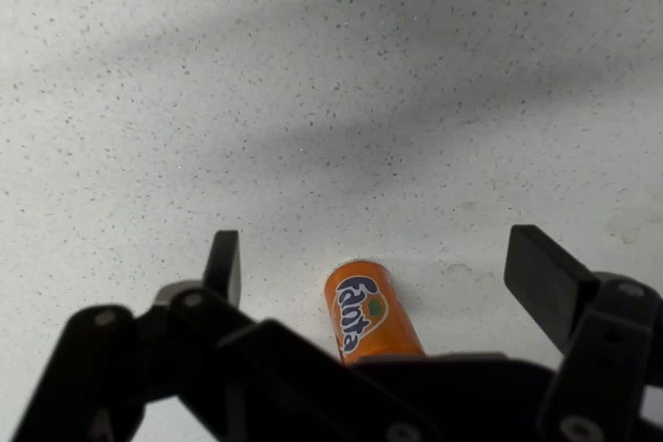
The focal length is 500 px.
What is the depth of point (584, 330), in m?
0.09
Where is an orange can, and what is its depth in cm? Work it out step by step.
Pixel: (373, 327)
Edges: (332, 323), (400, 305)
Apparent size = √((400 − 332)² + (323 − 305)²) = 70 px
Real size ≈ 5.1 cm
Depth = focal length × real size ÷ apparent size = 500 × 5.1 ÷ 70 = 36.4 cm
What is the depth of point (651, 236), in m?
0.42
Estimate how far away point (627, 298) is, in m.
0.11
